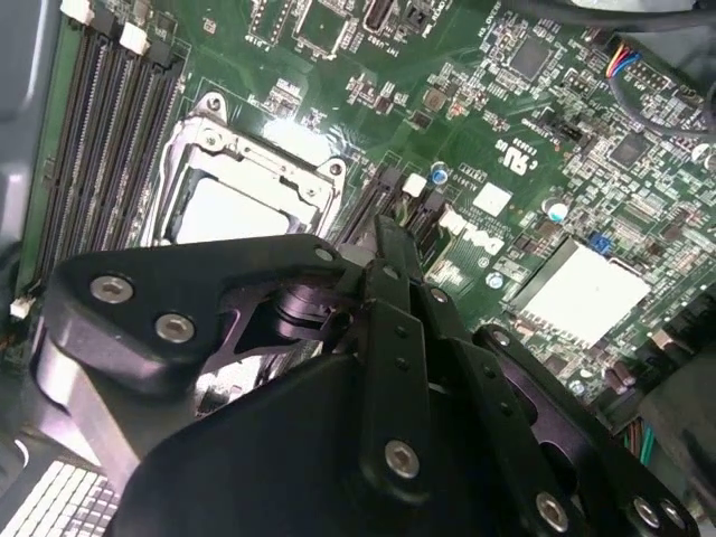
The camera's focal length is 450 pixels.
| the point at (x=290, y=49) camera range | 0.169 meters. |
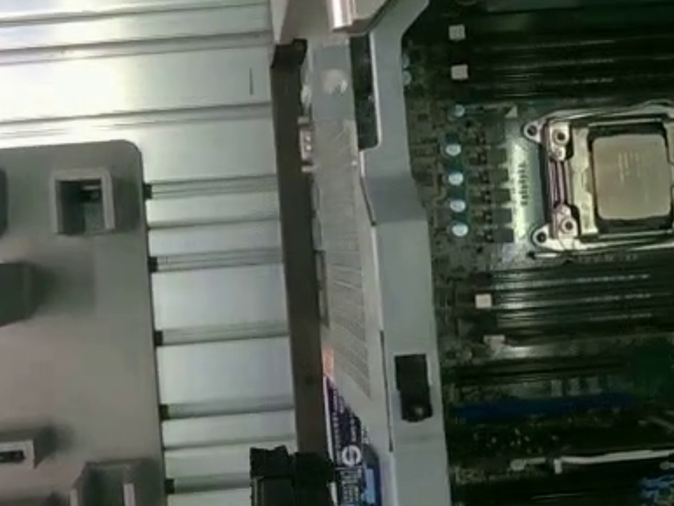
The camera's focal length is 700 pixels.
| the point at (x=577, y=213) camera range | 0.373 meters. |
